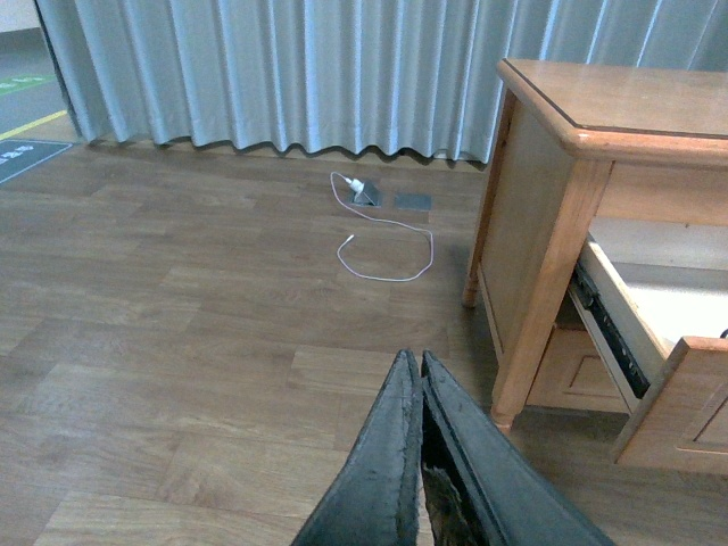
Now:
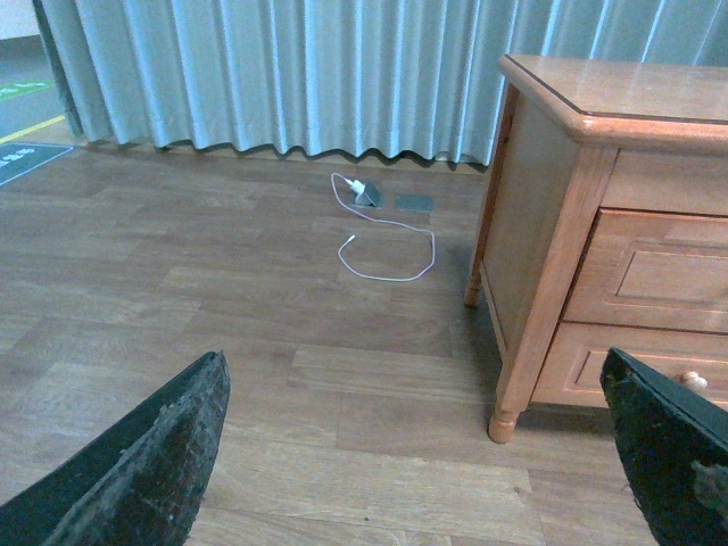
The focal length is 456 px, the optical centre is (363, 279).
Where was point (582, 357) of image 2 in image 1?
[577, 363]
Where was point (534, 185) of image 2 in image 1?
[530, 193]
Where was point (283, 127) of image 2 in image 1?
[283, 125]
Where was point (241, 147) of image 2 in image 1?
[240, 144]
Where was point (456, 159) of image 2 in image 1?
[455, 157]
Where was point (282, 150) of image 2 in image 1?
[281, 148]
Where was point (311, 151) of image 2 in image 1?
[310, 149]
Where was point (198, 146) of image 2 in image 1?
[197, 143]
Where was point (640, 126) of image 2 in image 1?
[634, 140]
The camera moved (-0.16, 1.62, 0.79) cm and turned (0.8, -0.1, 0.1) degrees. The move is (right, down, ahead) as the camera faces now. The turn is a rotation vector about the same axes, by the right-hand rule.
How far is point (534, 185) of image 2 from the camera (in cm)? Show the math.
Match in image 1: (530, 193)
Lens distortion: small
Corrected for the turn = (530, 193) rotated by (-0.8, 0.1, -0.1) degrees = (530, 199)
Shift in y = 199 - 185 = 14 px
Pixels from centre = 199 - 279 = -80 px
Depth = (focal length · move down - pixels from centre · move ahead) / shift = (456 · 1.62 - (-80) · 0.79) / 14 = (738.72 - (-63.2)) / 14 = 801.92 / 14 = 57.3 cm
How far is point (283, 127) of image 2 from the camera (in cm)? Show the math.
Match in image 1: (283, 125)
Lens distortion: small
Corrected for the turn = (283, 125) rotated by (-0.8, 0.1, -0.1) degrees = (284, 132)
Shift in y = 132 - 127 = 5 px, too small to triangulate
Depth ≈ 167.5 cm
